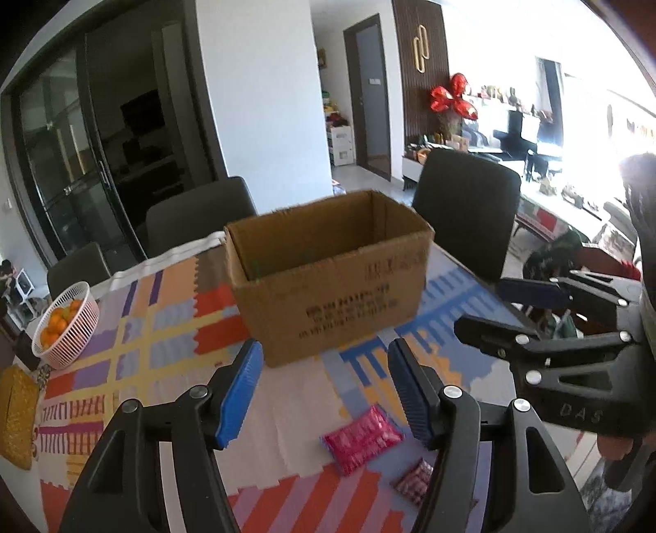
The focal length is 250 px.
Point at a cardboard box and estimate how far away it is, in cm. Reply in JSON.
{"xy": [322, 274], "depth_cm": 24.8}
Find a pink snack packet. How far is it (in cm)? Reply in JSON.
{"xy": [354, 445], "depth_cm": 22.3}
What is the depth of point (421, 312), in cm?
36.8
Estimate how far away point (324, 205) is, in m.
0.359
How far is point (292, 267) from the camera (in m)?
0.404
